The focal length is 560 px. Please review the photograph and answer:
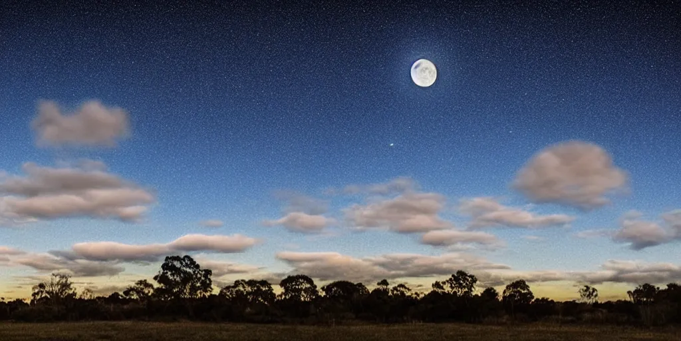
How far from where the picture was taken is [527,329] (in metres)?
53.3

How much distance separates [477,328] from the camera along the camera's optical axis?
57031mm

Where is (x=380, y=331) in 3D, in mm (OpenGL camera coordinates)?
(3602, -14379, -50406)

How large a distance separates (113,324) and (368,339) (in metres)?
33.5

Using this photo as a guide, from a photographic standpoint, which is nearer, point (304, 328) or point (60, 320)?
point (304, 328)

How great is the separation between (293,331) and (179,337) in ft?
36.5

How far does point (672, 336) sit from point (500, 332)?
1348 cm

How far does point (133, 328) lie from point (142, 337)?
11304mm

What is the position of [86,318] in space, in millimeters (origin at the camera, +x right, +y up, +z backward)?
(-35579, -20696, -78750)

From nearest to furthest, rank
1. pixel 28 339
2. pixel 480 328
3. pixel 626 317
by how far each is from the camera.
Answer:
pixel 28 339
pixel 480 328
pixel 626 317

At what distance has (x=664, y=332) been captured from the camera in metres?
51.5

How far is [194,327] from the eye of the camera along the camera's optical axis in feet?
191

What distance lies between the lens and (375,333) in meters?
47.4

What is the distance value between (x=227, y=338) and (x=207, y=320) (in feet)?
126

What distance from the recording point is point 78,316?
78.8 metres

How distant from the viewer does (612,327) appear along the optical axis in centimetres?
5816

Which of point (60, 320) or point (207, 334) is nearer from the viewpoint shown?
point (207, 334)

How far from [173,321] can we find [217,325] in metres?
15.0

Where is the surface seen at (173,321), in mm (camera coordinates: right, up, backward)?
(-22247, -20115, -75188)

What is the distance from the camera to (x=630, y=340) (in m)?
41.5

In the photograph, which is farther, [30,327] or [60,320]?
[60,320]

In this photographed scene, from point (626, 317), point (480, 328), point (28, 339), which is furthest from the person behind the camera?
point (626, 317)

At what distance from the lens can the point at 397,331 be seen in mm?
50656
